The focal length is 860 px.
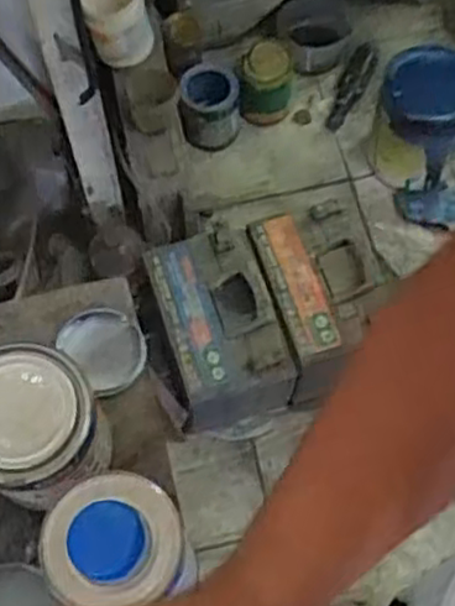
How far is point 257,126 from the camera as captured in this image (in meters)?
1.752

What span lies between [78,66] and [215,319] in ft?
1.460

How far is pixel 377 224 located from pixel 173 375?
510mm

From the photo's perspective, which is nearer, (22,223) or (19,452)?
(19,452)

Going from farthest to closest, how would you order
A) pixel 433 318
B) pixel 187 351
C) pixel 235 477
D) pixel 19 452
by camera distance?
1. pixel 235 477
2. pixel 187 351
3. pixel 19 452
4. pixel 433 318

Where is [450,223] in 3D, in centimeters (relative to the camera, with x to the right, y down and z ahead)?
(43.1, -15.3, 167.7)

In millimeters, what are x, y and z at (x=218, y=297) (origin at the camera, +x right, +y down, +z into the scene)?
(-15, -8, 1340)

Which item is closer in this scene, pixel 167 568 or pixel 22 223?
pixel 167 568

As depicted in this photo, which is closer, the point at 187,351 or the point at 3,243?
the point at 187,351

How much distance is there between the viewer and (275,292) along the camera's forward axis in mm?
1336

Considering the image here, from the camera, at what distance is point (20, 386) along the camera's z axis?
0.614m

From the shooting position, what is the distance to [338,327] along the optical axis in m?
1.319

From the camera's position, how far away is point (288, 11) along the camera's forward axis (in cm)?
177.4

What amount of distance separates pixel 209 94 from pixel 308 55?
263 mm

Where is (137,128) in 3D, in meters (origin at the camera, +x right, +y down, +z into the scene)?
(-0.147, -0.287, 1.417)

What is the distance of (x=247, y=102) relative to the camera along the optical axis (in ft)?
5.584

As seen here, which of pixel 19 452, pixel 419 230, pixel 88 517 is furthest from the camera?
pixel 419 230

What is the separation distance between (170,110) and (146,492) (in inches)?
42.09

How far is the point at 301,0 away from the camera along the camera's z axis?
1.796m

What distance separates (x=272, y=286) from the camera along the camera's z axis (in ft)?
4.398

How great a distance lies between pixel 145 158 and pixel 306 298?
36.4cm

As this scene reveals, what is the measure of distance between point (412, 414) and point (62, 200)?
3.850 ft

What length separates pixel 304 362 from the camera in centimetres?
130.8
